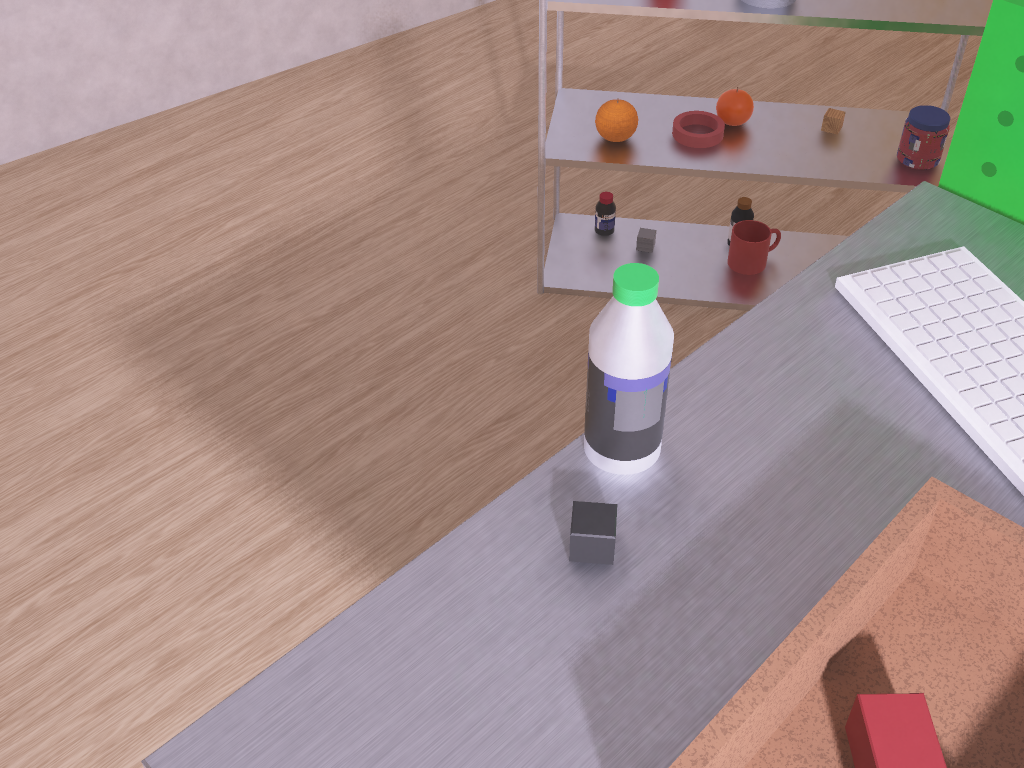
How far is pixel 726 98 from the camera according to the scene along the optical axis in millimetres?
2232

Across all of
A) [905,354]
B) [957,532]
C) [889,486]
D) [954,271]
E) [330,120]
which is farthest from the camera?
[330,120]

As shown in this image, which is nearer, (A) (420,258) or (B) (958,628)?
(B) (958,628)

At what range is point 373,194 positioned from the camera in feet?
8.85

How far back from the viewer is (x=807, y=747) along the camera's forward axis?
26.52 inches

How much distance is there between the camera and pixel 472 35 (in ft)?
10.77

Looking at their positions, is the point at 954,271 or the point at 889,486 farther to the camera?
the point at 954,271

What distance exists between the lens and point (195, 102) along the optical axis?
3020 mm

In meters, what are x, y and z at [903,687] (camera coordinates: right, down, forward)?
(0.243, 0.188, 0.702)

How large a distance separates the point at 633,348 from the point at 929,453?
26.1cm

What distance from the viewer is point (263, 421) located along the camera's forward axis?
215.1 cm

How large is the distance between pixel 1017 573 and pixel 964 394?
20.0 cm

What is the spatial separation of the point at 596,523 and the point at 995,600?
0.26 meters

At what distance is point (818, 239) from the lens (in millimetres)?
2524

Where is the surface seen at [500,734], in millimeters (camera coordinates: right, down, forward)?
(-7, 212, 685)

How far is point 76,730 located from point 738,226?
1606 mm

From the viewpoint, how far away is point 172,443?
83.12 inches
